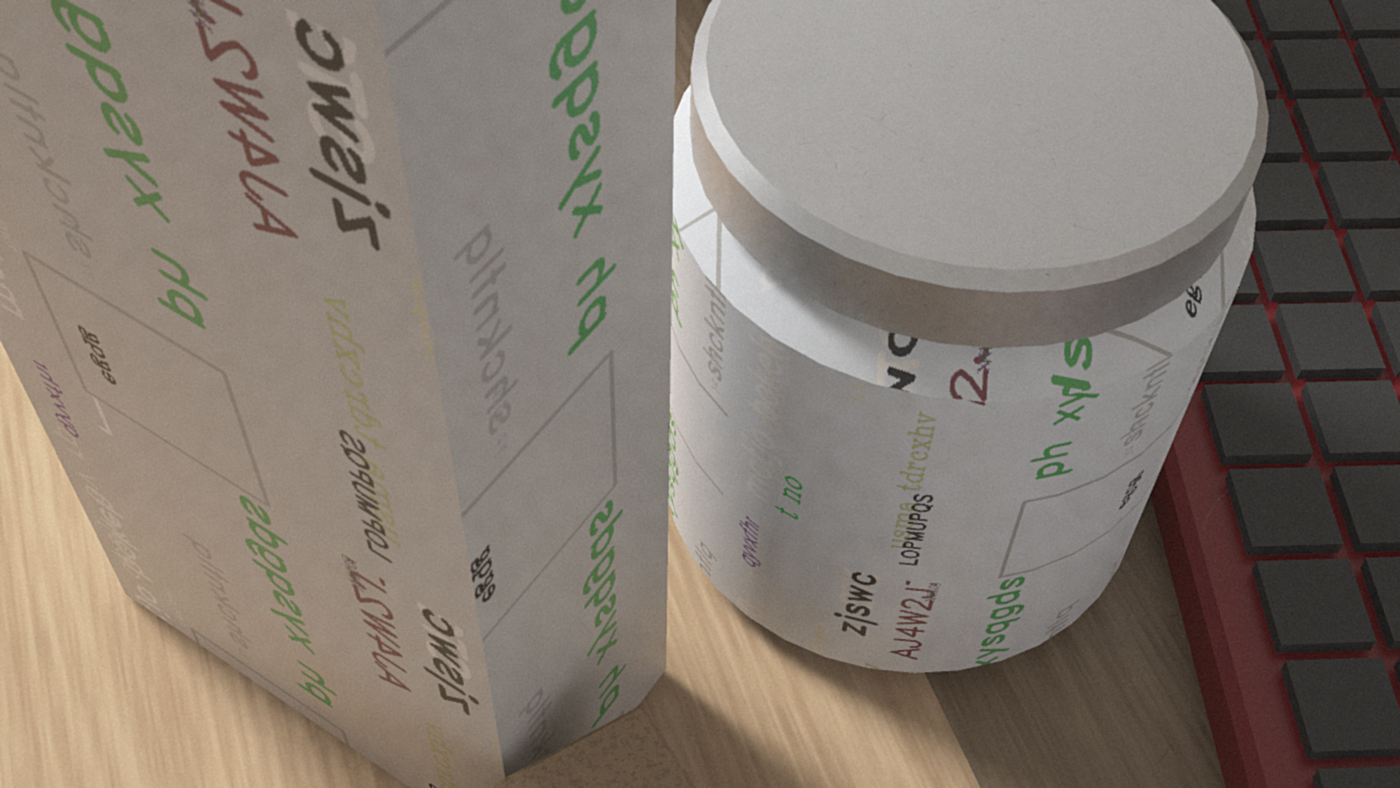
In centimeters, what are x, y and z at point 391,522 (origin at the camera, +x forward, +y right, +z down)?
(19.5, -3.7, 1.5)

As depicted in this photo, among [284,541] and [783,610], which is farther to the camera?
[783,610]

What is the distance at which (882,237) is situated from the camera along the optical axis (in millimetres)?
208

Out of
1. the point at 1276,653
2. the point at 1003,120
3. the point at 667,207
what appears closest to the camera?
the point at 667,207

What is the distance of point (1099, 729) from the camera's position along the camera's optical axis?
0.280 meters

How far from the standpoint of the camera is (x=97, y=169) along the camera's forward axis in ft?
0.576

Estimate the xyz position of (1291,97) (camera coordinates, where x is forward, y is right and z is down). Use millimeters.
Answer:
(356, 127, -64)

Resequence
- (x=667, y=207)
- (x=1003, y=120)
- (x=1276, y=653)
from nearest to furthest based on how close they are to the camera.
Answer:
(x=667, y=207) < (x=1003, y=120) < (x=1276, y=653)

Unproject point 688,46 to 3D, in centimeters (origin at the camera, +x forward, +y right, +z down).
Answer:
(38.3, -0.3, -8.1)

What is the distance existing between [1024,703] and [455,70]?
0.593 ft

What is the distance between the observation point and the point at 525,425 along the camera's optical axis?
0.186 m

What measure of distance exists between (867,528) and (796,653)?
1.89 inches

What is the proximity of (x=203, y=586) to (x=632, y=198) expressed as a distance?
0.116 meters

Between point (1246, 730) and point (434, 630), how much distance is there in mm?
135

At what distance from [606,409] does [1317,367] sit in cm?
16.3

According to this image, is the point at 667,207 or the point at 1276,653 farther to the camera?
the point at 1276,653

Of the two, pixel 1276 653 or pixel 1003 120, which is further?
pixel 1276 653

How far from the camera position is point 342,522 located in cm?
20.5

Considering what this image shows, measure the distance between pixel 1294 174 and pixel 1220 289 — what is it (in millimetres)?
124

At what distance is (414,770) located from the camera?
260 millimetres

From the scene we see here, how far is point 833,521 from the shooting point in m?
0.248

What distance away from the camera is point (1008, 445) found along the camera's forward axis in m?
0.226

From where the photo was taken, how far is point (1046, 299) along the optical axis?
0.207 metres
